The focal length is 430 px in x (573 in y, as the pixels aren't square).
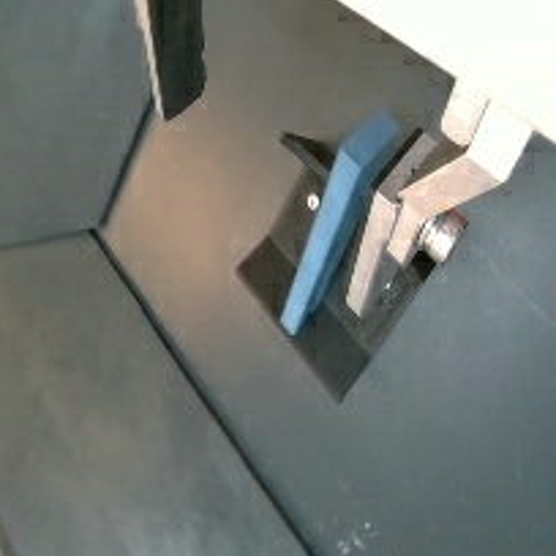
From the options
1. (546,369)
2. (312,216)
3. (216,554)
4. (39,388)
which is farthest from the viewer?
(39,388)

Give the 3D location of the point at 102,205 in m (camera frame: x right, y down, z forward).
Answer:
(-0.201, -0.062, 0.469)

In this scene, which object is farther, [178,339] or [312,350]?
[178,339]

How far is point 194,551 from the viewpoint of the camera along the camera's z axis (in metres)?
0.389

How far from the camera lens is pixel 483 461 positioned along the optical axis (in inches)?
13.25

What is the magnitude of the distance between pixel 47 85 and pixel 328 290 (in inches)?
12.35

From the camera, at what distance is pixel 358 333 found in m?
0.360

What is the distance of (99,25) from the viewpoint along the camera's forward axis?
1.269ft

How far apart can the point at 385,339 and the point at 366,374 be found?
29mm

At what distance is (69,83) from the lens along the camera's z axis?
0.404 meters

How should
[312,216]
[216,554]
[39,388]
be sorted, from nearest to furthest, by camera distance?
[312,216] → [216,554] → [39,388]

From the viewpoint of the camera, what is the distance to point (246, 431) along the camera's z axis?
42.6 cm

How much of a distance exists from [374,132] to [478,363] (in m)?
0.171

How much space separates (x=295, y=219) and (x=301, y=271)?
0.079 m

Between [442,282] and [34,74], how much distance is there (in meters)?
0.401

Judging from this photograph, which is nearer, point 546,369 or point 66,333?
point 546,369

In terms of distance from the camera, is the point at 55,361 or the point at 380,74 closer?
the point at 380,74

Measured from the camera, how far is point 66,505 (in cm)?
38.9

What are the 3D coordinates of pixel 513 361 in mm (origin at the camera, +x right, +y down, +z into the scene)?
(169, 45, 320)

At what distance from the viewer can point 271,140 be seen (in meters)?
0.381

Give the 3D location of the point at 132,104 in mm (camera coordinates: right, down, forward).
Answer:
(-151, -135, 425)

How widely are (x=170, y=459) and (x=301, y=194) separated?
230mm

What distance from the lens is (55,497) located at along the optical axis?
1.282 ft
